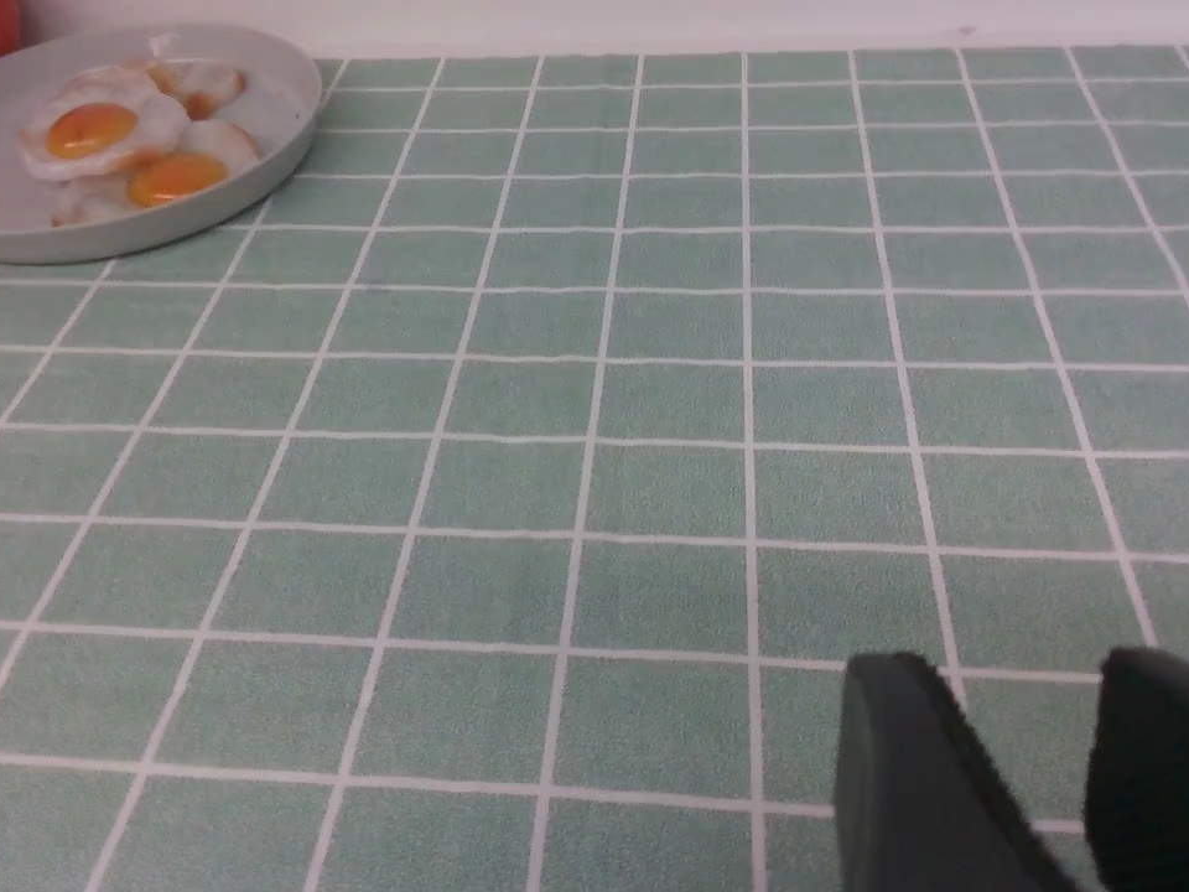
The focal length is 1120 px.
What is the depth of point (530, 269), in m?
0.421
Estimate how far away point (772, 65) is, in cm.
53.3
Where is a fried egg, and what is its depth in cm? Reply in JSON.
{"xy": [113, 122], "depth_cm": 48.4}
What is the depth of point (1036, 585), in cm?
29.8
